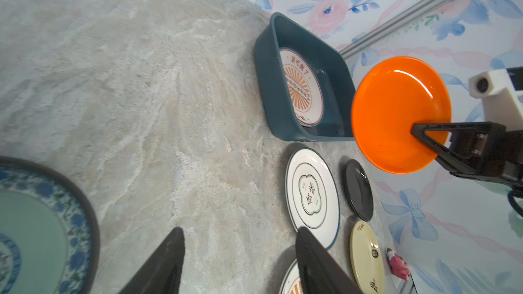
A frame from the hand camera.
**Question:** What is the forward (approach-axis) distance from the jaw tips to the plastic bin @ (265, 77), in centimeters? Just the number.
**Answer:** 30.1

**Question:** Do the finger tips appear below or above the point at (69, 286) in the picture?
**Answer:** above

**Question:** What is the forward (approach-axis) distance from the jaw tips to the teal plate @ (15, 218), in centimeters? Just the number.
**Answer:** 4.0

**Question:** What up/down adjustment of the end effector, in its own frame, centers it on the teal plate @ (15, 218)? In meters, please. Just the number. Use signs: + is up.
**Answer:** -0.039

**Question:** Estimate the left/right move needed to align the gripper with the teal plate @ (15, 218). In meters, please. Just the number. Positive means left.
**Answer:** +0.175

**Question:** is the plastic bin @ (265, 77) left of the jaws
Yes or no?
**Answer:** no

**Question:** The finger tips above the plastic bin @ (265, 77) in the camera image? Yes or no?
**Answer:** no

